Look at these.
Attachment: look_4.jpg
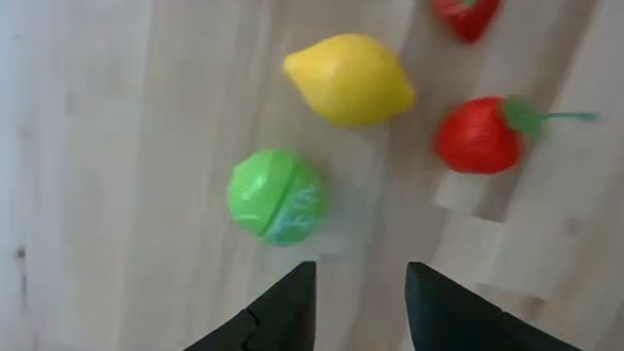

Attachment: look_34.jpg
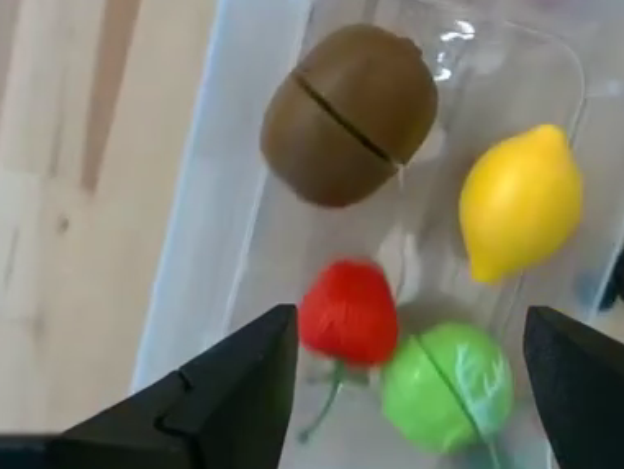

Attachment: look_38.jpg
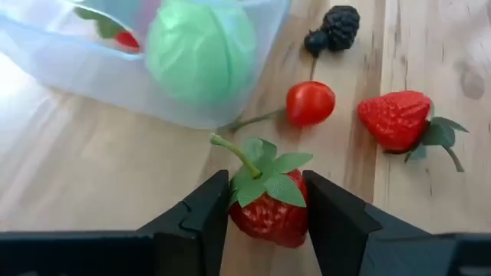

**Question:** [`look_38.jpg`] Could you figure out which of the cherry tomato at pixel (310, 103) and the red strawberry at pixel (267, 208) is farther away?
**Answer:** the cherry tomato

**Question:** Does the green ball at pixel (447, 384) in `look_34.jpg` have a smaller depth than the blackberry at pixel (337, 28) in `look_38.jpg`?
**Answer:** no

